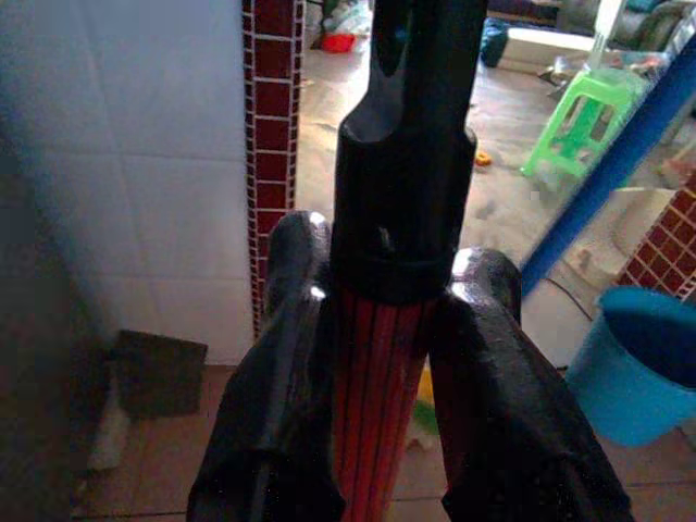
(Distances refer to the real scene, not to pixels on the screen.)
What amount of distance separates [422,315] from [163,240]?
26.62 inches

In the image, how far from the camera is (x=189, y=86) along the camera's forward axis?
0.544m

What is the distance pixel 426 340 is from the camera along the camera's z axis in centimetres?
9.0

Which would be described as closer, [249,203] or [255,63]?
[255,63]

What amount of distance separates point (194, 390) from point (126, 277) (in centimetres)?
25.3

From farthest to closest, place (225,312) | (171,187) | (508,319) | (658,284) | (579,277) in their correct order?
(579,277)
(658,284)
(225,312)
(171,187)
(508,319)

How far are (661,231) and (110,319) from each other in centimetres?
116.7

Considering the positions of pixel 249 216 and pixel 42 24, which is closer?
pixel 42 24

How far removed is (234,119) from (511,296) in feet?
1.772

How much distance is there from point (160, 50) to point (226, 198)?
0.207 metres

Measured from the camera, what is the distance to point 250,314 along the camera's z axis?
0.804 metres

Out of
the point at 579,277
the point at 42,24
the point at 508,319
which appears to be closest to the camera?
the point at 508,319

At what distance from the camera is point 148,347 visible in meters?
0.818

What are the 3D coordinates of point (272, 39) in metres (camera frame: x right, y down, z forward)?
(-0.093, -0.255, 0.514)

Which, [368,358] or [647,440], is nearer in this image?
[368,358]

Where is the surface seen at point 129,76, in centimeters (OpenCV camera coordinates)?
(-26.9, -22.0, 53.2)

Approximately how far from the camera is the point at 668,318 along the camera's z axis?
0.887 m

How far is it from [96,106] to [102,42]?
0.260 ft

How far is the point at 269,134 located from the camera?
1.911 ft

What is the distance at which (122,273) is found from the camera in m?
0.723

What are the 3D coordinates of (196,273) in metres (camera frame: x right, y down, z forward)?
(-0.259, 0.025, 0.733)

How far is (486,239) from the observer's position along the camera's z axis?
133.8 cm

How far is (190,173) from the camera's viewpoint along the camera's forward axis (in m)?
0.617
